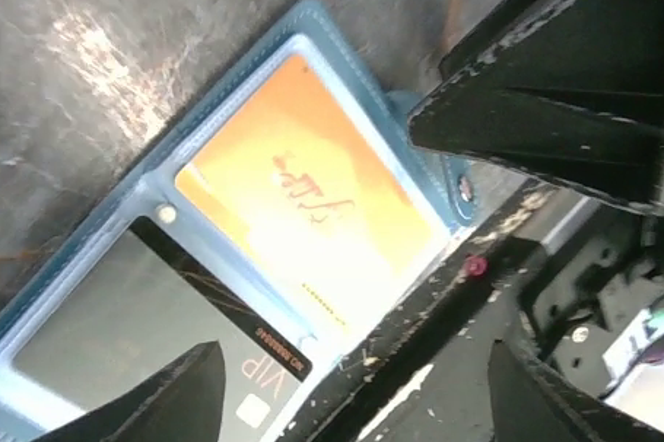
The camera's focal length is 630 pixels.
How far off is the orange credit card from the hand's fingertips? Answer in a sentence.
The orange credit card sits 7.3 centimeters from the gripper's fingertips.

